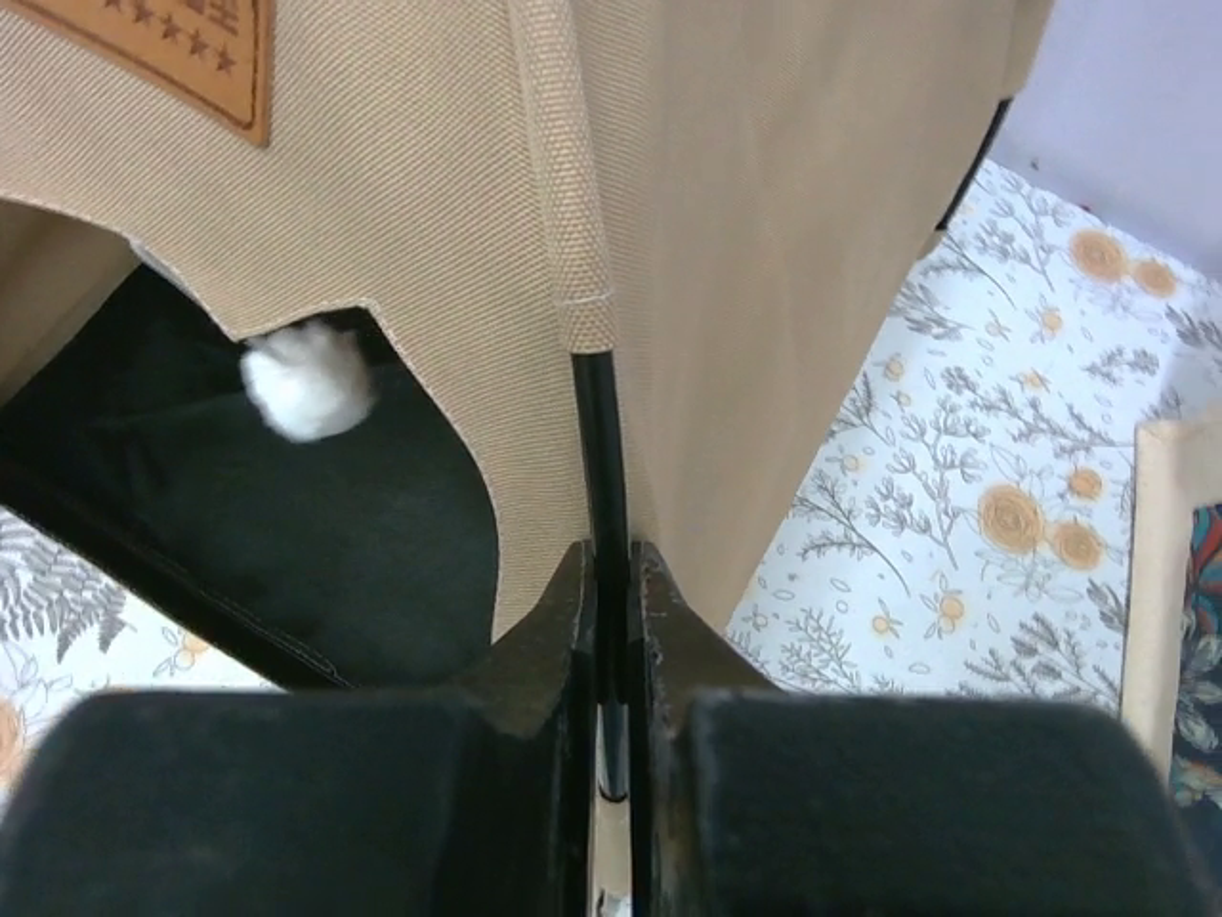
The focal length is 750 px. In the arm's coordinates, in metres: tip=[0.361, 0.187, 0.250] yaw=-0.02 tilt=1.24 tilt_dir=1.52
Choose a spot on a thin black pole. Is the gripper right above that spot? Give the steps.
Thin black pole: pixel (598, 442)
Going straight down, the gripper lands at: (609, 564)
Error right in the image ≈ -0.004 m
Error up in the image ≈ 0.013 m
Image right, in the arm's axes = (cos(yaw), sin(yaw)) = (cos(-0.02), sin(-0.02)) = (1.000, -0.020)
Image up, in the arm's axes = (-sin(yaw), cos(yaw)) = (0.020, 1.000)
Move = error right * image right + error up * image up = -0.004 * (1.000, -0.020) + 0.013 * (0.020, 1.000) = (-0.004, 0.013) m
Target = tip + move = (0.361, 0.187) + (-0.004, 0.013) = (0.357, 0.200) m
Length of the move = sqrt((-0.004)^2 + 0.013^2) = 0.014 m
Lined up (within 0.02 m)? 0.014 < 0.02, so yes
